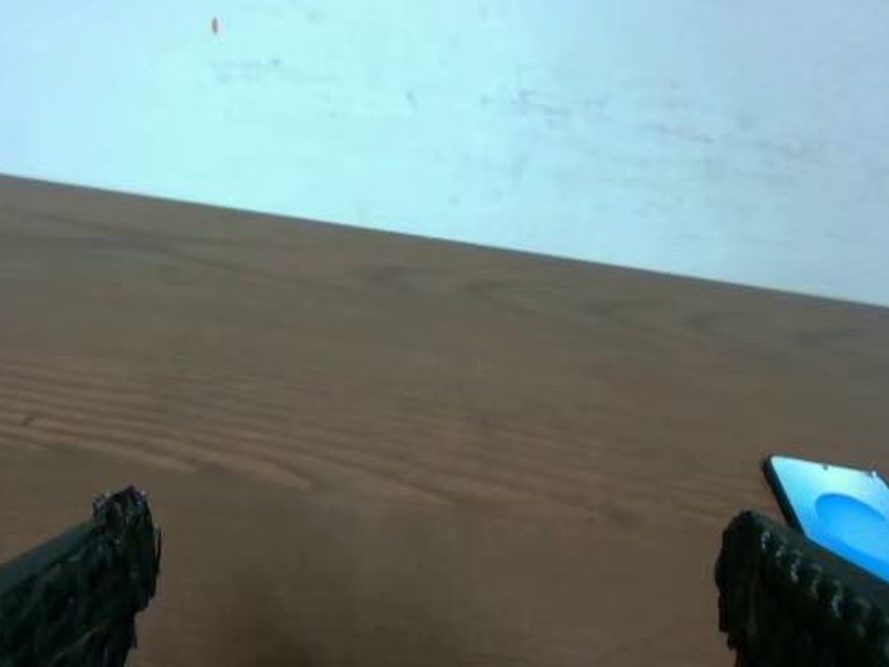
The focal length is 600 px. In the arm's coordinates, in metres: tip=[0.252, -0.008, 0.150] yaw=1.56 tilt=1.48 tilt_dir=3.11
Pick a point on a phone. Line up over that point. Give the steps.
Phone: pixel (838, 503)
Spot straight below the gripper: below the picture
Error right in the picture ≈ 0.264 m
Error up in the picture ≈ 0.185 m
Picture right, in the arm's axes = (cos(yaw), sin(yaw)) = (cos(1.56), sin(1.56)) = (0.011, 1.000)
Picture up, in the arm's axes = (-sin(yaw), cos(yaw)) = (-1.000, 0.011)
Move = error right · picture right + error up · picture up = 0.264 · (0.011, 1.000) + 0.185 · (-1.000, 0.011) = (-0.182, 0.266) m
New position = tip + move = (0.252, -0.008) + (-0.182, 0.266) = (0.070, 0.258) m
Length of the move = √((-0.182)² + 0.266²) = 0.322 m
Lined up to begin with (within 0.02 m)? 0.322 ≥ 0.02, so no
